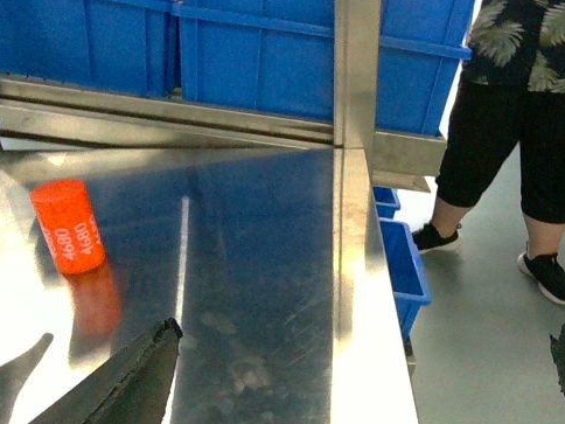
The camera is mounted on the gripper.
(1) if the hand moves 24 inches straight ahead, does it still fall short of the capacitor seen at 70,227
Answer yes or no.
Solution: no
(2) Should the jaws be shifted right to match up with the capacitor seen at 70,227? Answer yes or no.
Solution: no
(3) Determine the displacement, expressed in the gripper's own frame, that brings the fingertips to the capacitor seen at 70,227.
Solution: left 9.8 inches; down 5.9 inches; forward 11.8 inches
